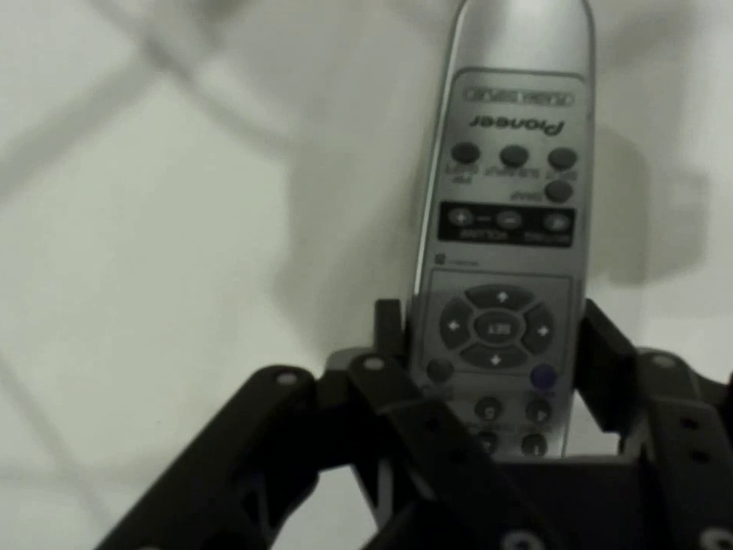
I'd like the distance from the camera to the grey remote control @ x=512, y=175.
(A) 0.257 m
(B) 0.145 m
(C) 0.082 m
B
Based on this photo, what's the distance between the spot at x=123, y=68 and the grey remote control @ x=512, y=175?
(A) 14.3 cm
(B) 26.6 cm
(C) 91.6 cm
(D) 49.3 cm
A
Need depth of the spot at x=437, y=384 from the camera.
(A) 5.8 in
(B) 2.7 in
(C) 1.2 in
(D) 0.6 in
A
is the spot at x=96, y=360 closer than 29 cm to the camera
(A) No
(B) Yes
B
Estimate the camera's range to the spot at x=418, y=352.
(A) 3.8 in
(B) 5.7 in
B
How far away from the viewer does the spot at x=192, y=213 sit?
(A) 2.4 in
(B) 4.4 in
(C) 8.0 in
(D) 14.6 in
C
